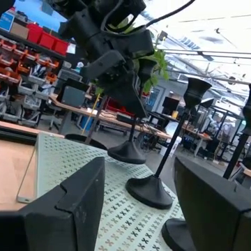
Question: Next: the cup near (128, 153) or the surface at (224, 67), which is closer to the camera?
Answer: cup near (128, 153)

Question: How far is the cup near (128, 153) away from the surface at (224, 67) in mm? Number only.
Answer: 4979

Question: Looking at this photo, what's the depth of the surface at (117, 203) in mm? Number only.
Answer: 260

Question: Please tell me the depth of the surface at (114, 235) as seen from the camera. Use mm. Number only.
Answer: 198

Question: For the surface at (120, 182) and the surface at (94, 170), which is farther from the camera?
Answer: surface at (120, 182)

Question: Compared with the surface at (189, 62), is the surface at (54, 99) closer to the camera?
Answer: yes

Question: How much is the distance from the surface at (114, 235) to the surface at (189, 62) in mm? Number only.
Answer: 5159

